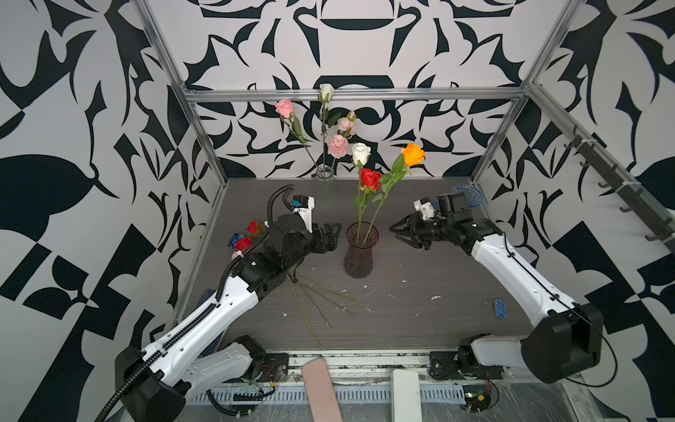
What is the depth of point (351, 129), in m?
0.922
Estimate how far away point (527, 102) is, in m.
0.966
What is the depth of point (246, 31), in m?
0.819
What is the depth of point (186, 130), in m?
1.009
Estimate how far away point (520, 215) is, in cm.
99.1
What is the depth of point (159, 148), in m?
0.851
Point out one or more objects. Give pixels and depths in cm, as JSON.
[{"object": "pink rose single stem", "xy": [284, 108], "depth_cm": 85.2}, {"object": "clear glass vase", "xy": [326, 197], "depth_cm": 106.2}, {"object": "white rose", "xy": [326, 90], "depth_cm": 89.5}, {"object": "dark red glass vase", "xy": [358, 262], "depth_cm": 94.6}, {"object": "white flat paddle", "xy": [406, 400], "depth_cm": 66.2}, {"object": "pink flat paddle", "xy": [323, 400], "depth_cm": 68.3}]
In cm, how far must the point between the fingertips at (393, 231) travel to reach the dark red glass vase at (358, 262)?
21.1
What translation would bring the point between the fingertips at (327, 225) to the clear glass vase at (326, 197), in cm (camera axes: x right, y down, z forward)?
-1.9, -8.6, 32.1
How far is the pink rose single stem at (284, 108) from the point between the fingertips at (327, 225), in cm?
40.9
